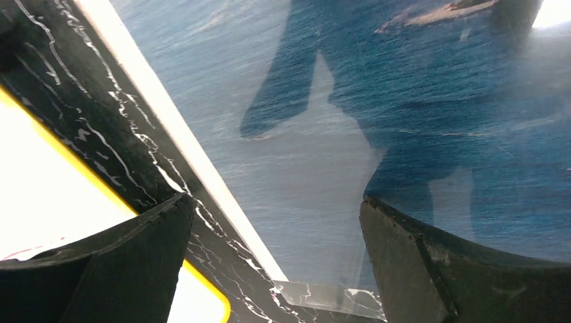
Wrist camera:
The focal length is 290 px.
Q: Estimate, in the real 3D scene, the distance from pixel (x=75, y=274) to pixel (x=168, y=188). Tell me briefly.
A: Around 166 millimetres.
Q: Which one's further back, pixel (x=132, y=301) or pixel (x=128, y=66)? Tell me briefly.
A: Pixel (x=128, y=66), I'd say.
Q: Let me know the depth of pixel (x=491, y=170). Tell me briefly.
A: Its depth is about 115 millimetres.
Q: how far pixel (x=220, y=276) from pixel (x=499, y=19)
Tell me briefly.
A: Somewhere around 292 millimetres.
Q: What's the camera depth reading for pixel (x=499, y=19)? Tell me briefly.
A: I'd estimate 85 millimetres.
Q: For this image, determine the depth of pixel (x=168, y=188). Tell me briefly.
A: Looks like 224 millimetres.
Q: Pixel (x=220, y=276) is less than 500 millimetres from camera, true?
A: Yes
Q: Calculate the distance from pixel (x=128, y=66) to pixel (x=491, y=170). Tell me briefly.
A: Looks like 176 millimetres.
